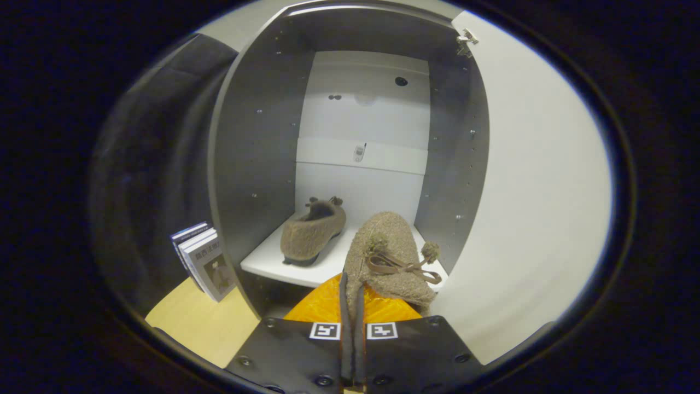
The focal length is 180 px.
In this image, the depth of the point at x=211, y=273 is roughly 370mm.
The camera is separated from the open shoe cabinet at x=257, y=137 by 252mm.
distance from the white shelf at x=262, y=262 to the open shoe cabinet at x=257, y=137 is roughly 239mm
From the camera's viewpoint, the farther of the point at x=214, y=141 and the white shelf at x=262, y=262 is the white shelf at x=262, y=262.
Seen from the camera, of the point at x=504, y=201 and the point at x=274, y=212 the further one is the point at x=274, y=212.
Of the point at x=397, y=108 and the point at x=250, y=158, the one sitting further away is the point at x=397, y=108.
A string stretched from the point at x=250, y=158 to the point at x=397, y=108 would measure 393mm.
